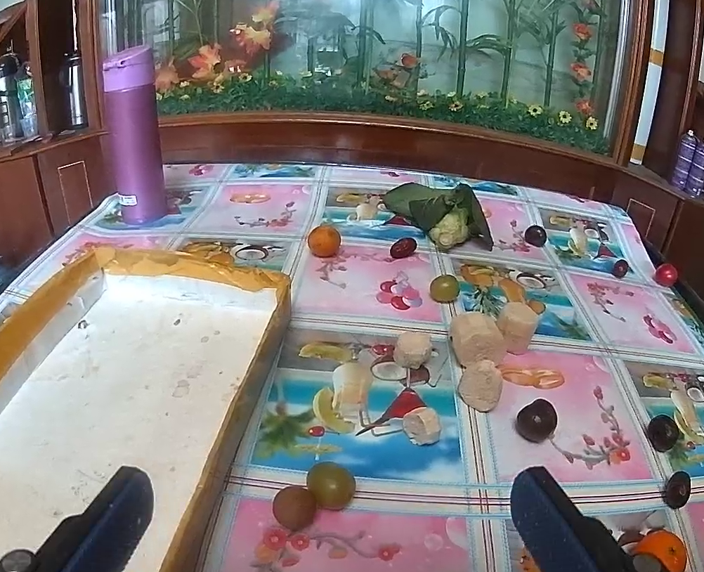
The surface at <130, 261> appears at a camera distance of 32.8 cm.
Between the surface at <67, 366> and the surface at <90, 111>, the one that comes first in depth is the surface at <67, 366>.
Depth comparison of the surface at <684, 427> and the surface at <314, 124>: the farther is the surface at <314, 124>.
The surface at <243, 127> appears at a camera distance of 124.3 cm.
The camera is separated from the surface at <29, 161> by 111.6 cm.
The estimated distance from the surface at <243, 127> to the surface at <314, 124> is 21.8 cm.
